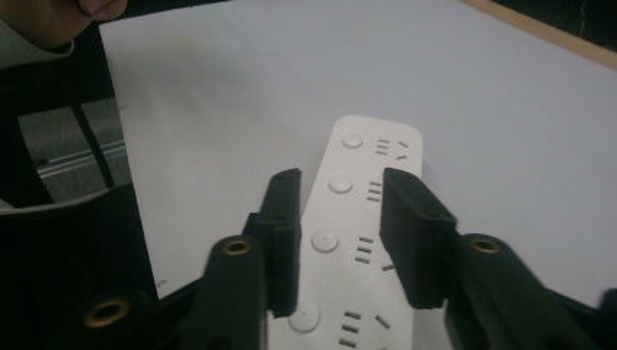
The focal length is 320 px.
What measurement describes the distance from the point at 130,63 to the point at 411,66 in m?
0.325

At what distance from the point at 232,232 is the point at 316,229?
6.6 cm

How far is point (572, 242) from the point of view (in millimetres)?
216

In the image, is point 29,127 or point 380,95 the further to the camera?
point 29,127

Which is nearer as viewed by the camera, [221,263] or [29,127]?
[221,263]

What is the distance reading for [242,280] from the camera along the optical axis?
61 mm

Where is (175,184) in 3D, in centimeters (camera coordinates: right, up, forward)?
(-10.2, -0.8, 24.3)

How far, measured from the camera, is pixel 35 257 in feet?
0.765

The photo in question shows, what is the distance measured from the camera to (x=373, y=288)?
0.522 ft

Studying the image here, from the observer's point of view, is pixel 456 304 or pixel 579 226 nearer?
pixel 456 304

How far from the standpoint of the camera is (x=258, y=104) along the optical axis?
1.028ft

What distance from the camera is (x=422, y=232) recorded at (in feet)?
0.236

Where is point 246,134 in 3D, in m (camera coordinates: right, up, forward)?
(-0.055, 0.035, 0.282)

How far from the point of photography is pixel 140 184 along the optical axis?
0.242m

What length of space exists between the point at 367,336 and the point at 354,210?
0.070 m

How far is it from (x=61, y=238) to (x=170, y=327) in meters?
0.264

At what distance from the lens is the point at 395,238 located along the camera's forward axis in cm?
8.7

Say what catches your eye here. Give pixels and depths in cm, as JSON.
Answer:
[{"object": "strip", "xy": [364, 156], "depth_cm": 22.2}]
